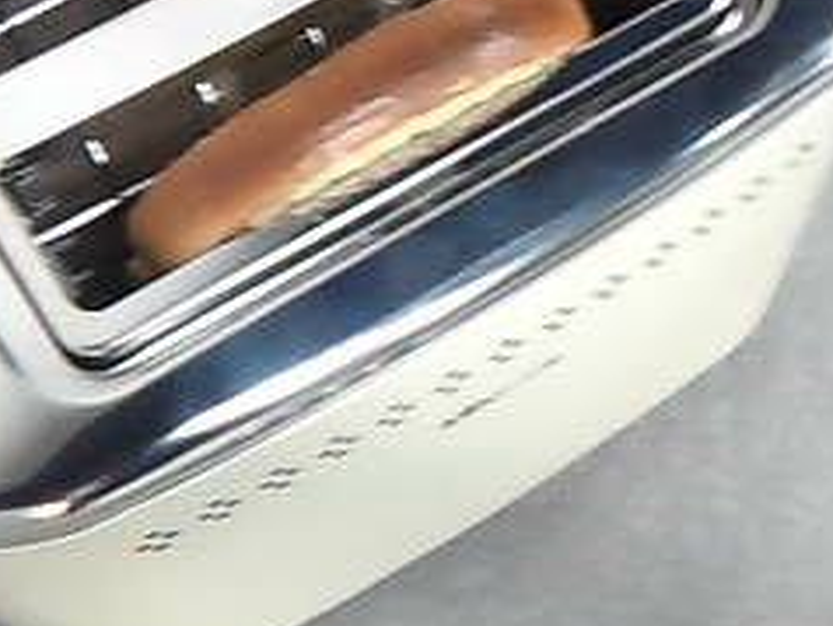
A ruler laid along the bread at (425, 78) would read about 9.7 centimetres.
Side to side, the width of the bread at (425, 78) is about 2.4 centimetres.
